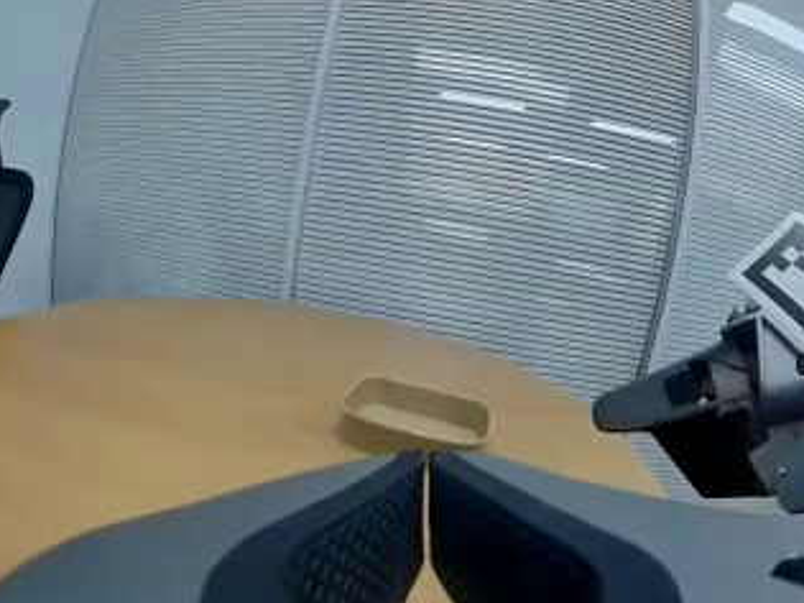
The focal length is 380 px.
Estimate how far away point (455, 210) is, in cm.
115.9
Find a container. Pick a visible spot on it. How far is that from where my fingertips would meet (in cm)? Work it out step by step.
Where the fingertips would meet: pixel (455, 453), depth ≈ 11.0 cm
Container: pixel (414, 410), depth ≈ 55.2 cm
Forward = object depth − fingertip depth = 55.2 − 11.0 = 44.2 cm
Right of the fingertips ≈ -2.9 cm
Down from the fingertips ≈ 14.6 cm
Distance = √(forward² + right² + down²) = √(44.2² + (-2.9)² + 14.6²) = 46.6 cm
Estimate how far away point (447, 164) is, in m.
1.148
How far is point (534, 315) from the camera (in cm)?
116.9
